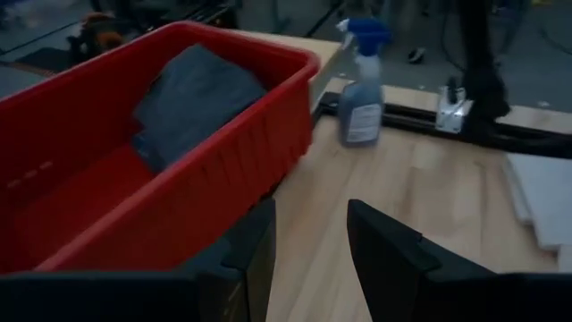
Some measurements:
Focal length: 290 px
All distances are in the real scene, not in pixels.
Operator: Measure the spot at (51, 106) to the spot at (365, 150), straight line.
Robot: 65.8 centimetres or so.
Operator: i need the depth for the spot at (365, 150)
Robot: Close to 68.2 centimetres.
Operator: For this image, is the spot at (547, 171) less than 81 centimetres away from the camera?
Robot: yes
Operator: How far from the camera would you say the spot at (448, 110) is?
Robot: 71.3 centimetres.
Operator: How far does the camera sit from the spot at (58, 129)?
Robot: Somewhere near 57.2 centimetres.
